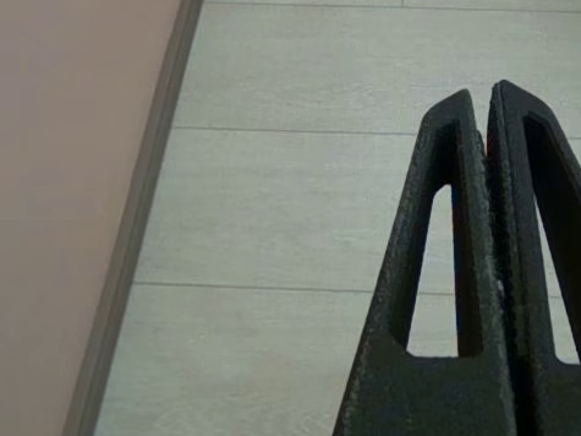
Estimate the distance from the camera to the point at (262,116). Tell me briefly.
I'd say 94.7cm.
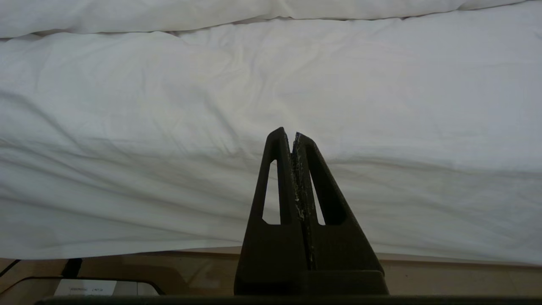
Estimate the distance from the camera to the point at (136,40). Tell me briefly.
I'd say 36.9cm.
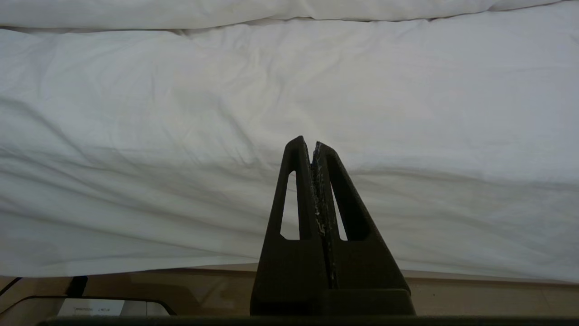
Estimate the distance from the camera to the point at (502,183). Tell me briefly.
I'd say 32.6cm.
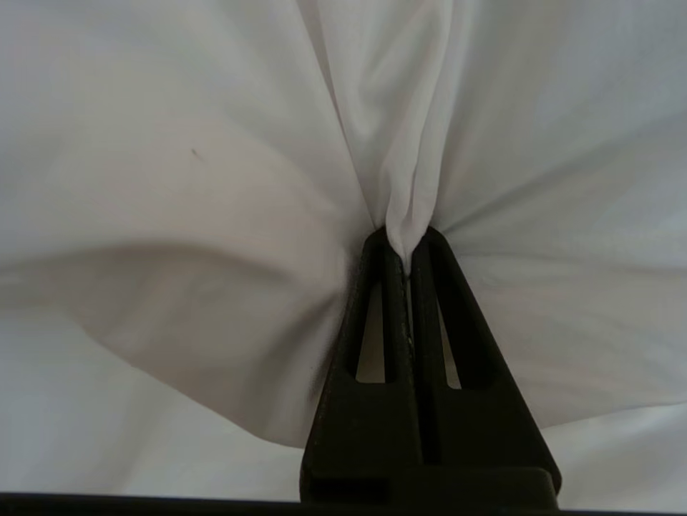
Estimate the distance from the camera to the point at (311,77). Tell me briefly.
I'd say 12.8cm.
